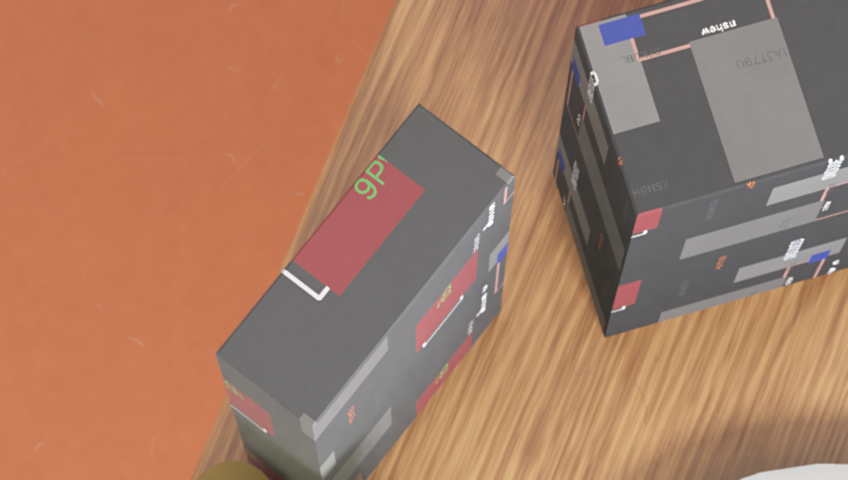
point-to-point distance the point at [122, 431]–the box near [372, 308]	1.1 meters.
point-to-point distance the point at [227, 55]–the point at [593, 360]	1.0 meters.
point-to-point distance the point at [35, 339]–the point at [738, 425]	1.0 meters.
point-to-point distance the point at [83, 168]–the point at [273, 467]	1.0 meters.
depth reading for the box near [372, 308]	1.0 meters.
the point at [122, 431] vs the point at [593, 360] farther	The point at [122, 431].
the point at [738, 425] camera depth	1.1 meters.
viewer distance to the point at [273, 467]	1.1 meters.
